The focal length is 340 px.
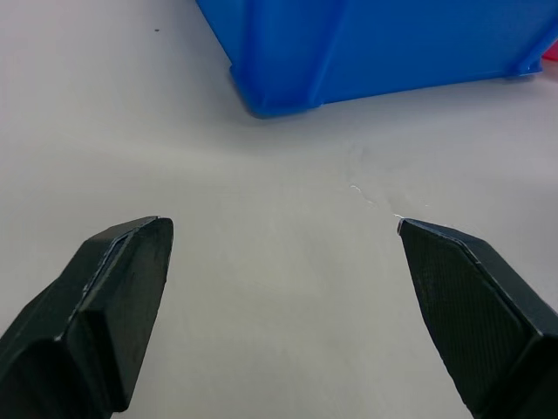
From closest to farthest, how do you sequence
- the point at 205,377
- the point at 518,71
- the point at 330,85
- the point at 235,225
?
the point at 205,377, the point at 235,225, the point at 330,85, the point at 518,71

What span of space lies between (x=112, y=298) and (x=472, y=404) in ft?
0.230

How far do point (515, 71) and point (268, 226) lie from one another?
28.7 centimetres

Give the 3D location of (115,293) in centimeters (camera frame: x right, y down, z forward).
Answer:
(-2.9, 1.5, 6.1)

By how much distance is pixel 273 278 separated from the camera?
0.492 ft

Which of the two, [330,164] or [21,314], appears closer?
[21,314]

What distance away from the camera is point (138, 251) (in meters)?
0.072

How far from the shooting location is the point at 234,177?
0.590ft

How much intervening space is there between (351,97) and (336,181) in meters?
0.075

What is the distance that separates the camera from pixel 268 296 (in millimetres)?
144

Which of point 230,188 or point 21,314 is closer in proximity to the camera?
point 21,314

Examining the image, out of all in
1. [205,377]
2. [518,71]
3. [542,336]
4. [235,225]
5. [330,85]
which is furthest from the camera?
[518,71]

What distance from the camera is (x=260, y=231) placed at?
16.4cm

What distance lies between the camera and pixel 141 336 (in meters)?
0.073

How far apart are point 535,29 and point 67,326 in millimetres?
348

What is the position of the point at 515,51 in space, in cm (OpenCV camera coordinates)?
(19.5, -12.8, 27.7)

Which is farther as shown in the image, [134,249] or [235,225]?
[235,225]

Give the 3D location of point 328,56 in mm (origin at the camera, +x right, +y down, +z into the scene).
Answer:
(27, -83, 185)

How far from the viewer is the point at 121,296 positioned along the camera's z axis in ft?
0.208

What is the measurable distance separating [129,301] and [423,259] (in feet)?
0.224

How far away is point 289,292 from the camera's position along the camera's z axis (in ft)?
0.481

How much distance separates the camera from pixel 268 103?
205 mm

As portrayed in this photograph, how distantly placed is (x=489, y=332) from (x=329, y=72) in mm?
175
